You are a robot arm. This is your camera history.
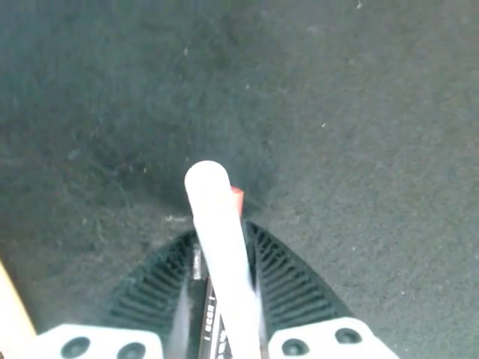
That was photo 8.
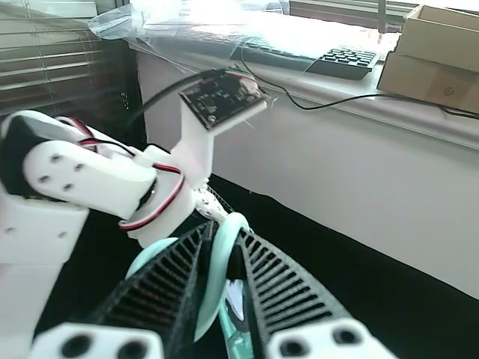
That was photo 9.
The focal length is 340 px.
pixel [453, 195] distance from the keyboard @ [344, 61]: 10 in.
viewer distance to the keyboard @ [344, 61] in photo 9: 20 in.
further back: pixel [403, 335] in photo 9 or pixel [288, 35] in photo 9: Pixel [288, 35] in photo 9.
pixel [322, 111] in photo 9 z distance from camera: 21 in.
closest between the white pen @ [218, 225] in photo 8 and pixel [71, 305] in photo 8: The white pen @ [218, 225] in photo 8.
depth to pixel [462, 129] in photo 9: 16 in.
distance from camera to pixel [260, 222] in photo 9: 26 in.
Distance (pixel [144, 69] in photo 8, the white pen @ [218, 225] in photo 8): 3 in.
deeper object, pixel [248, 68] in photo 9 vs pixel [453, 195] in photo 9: Pixel [248, 68] in photo 9.
